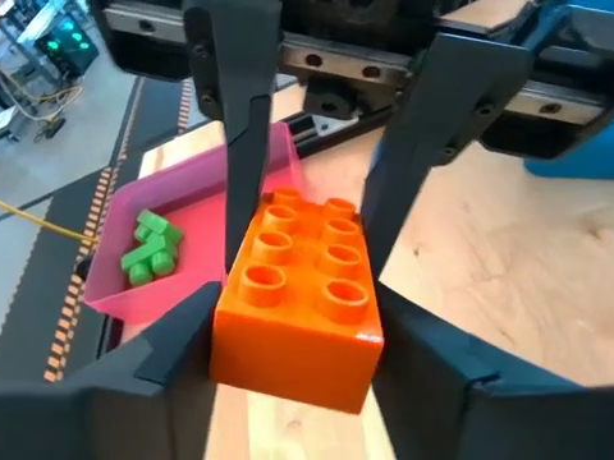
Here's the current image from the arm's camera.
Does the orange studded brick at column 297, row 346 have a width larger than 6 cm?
No.
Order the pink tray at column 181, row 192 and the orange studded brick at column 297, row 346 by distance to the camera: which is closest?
orange studded brick
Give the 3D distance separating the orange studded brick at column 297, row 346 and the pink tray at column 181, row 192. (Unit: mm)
491
